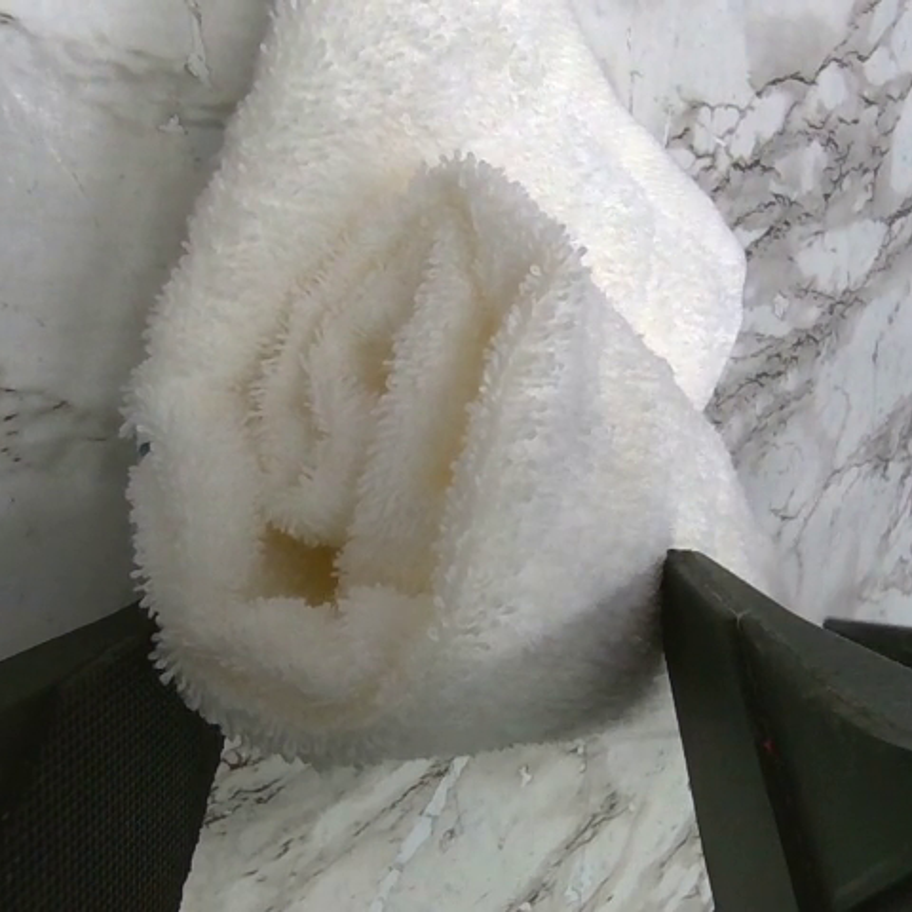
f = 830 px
1. Figure out the distance from the fingertips to the fluffy towel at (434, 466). [m] Round it. Return JSON.
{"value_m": 0.05}
